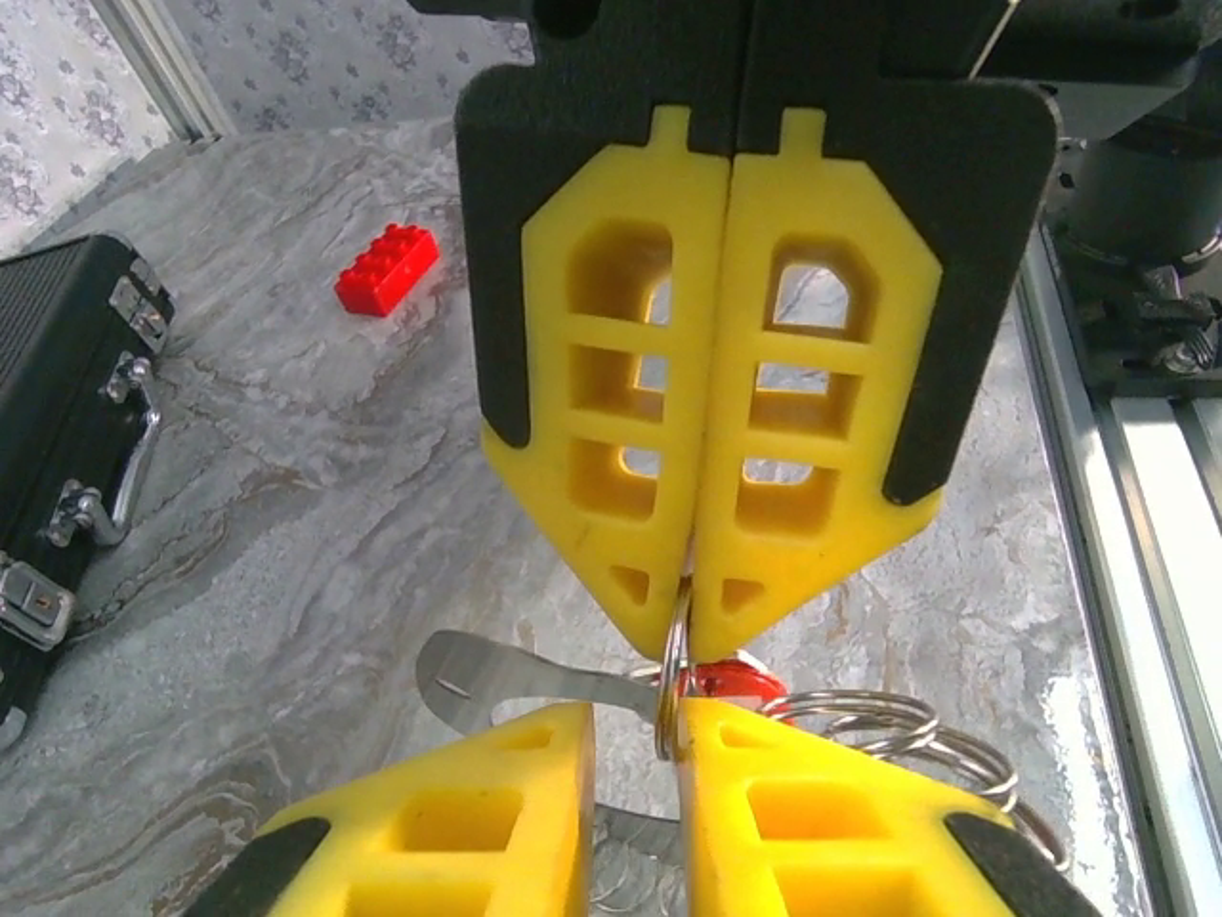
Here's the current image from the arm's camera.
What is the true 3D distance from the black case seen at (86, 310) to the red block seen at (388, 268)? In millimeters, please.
Somewhere around 158 mm.
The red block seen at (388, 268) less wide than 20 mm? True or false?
False.
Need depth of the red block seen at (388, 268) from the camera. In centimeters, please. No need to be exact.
Estimated at 45 cm.
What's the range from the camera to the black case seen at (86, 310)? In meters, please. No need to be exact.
The camera is 0.39 m from the black case seen at (86, 310).
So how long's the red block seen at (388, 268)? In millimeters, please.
69 mm end to end.
